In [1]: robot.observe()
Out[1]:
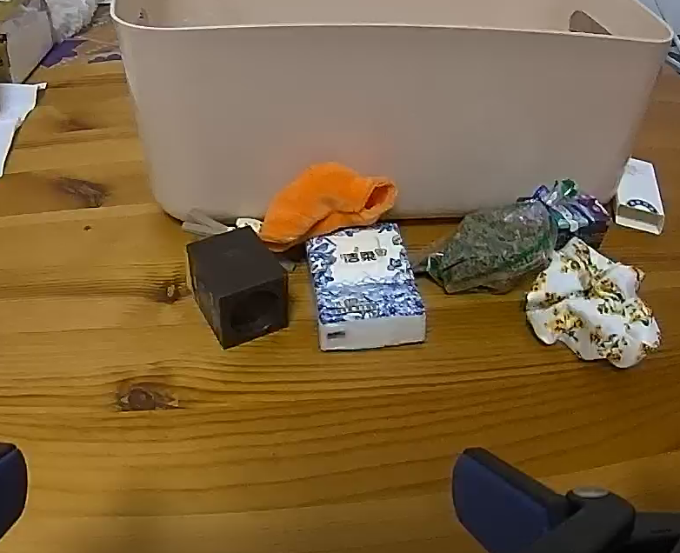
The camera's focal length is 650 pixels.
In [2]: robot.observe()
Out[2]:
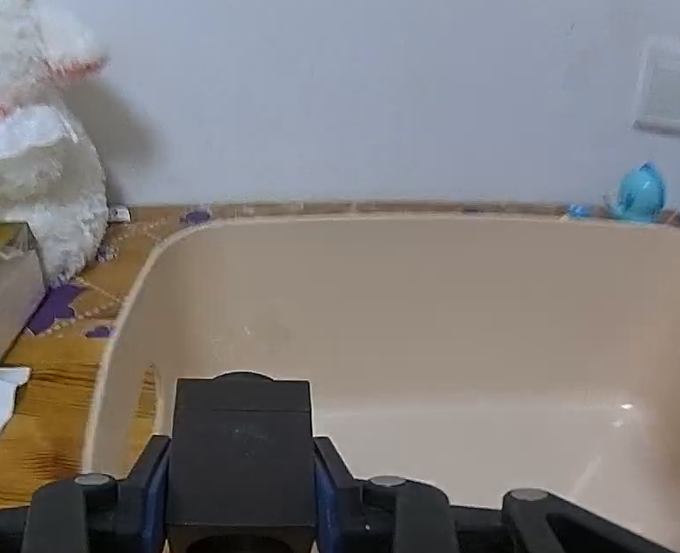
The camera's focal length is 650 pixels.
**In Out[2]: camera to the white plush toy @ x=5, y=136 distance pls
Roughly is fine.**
Roughly 39 cm from the viewpoint.

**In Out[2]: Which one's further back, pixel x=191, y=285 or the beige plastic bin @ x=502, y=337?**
The beige plastic bin @ x=502, y=337, by depth.

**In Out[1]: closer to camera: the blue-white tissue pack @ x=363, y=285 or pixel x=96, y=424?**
Pixel x=96, y=424, by the look of it.

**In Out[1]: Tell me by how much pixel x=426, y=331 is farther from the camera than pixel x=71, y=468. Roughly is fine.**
Roughly 7 cm farther from the camera.

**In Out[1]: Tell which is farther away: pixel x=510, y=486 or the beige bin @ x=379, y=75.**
The beige bin @ x=379, y=75 is farther.

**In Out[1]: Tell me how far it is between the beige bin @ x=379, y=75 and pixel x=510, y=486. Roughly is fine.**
It's about 21 cm.

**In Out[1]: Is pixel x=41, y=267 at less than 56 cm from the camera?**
Yes

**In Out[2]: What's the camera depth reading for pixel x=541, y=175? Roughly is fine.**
Estimated at 62 cm.

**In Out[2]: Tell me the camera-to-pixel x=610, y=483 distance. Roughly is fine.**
Estimated at 32 cm.

